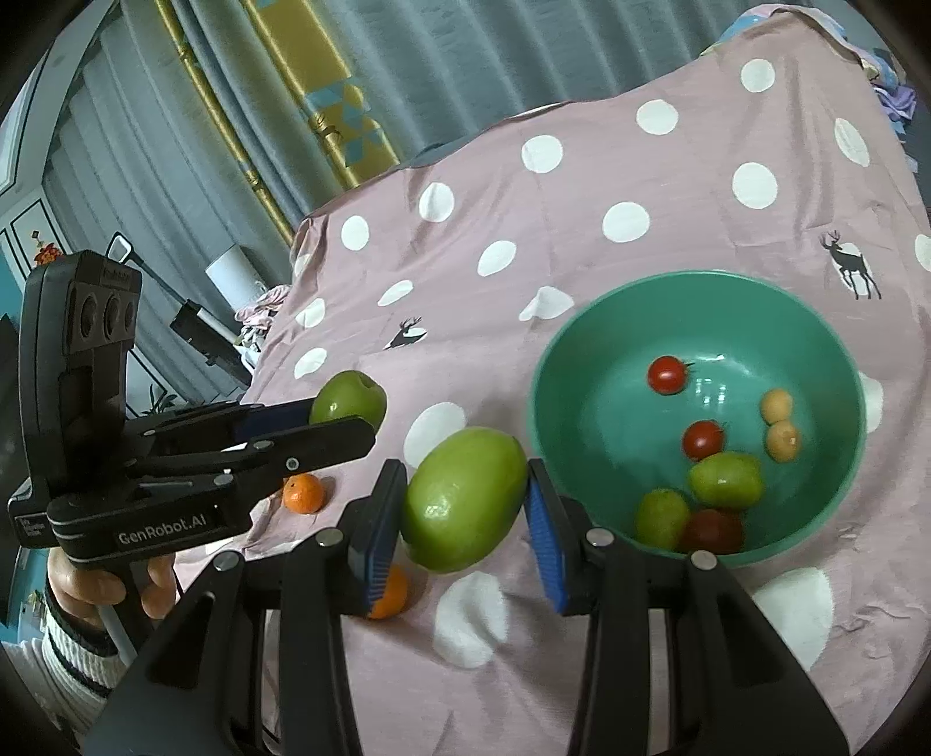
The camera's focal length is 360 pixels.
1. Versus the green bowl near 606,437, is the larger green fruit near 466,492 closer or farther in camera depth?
closer
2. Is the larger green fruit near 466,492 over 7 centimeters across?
No.
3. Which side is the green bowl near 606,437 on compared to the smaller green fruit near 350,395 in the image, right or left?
right
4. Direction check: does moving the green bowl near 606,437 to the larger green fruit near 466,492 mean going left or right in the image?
left
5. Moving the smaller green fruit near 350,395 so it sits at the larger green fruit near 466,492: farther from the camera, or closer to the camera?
closer
